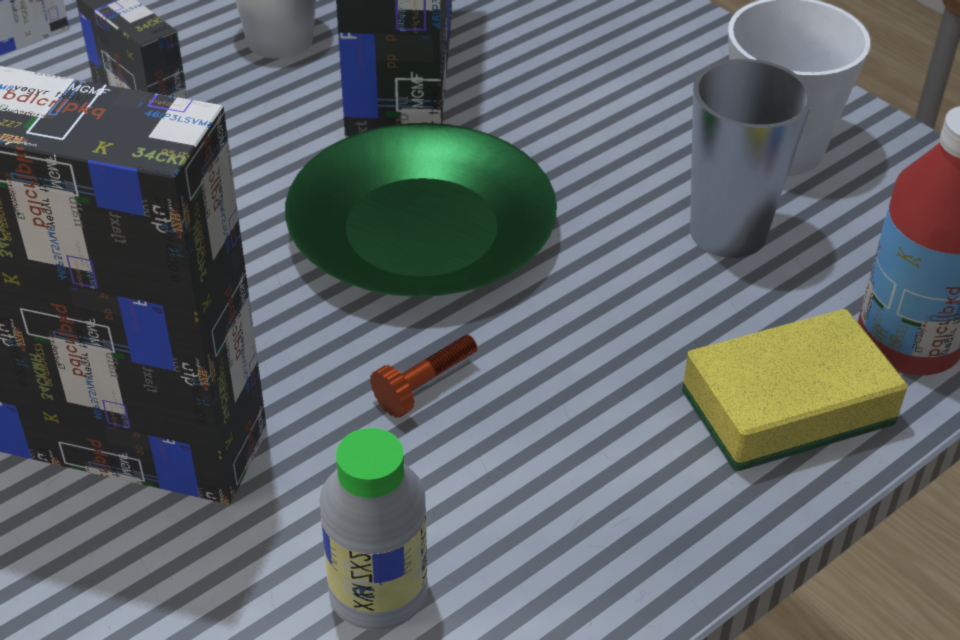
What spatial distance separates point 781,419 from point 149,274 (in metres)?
0.332

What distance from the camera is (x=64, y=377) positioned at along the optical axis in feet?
2.337

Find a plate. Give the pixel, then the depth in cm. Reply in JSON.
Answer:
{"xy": [420, 209], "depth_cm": 91.7}

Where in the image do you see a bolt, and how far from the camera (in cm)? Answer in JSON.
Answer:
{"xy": [403, 384], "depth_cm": 77.8}

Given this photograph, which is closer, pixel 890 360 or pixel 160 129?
pixel 160 129

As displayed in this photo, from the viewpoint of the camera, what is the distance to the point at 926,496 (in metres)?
1.818

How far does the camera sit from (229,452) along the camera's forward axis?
28.84 inches

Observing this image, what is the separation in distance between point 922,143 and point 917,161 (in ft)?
0.738

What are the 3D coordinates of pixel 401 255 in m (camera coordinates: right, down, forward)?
(-0.048, -0.039, 0.885)

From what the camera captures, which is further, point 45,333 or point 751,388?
point 751,388

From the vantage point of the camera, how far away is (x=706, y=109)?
823 millimetres

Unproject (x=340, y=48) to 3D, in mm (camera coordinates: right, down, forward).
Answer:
(-89, -174, 928)

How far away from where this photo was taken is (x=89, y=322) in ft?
2.225

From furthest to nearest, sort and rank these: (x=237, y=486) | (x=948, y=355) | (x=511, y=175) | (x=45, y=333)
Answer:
(x=511, y=175), (x=948, y=355), (x=237, y=486), (x=45, y=333)

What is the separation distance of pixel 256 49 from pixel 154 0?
112mm

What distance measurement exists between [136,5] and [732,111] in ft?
1.281

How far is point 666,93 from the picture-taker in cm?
101.8

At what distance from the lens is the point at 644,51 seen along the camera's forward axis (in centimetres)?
105.5

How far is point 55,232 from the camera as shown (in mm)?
642
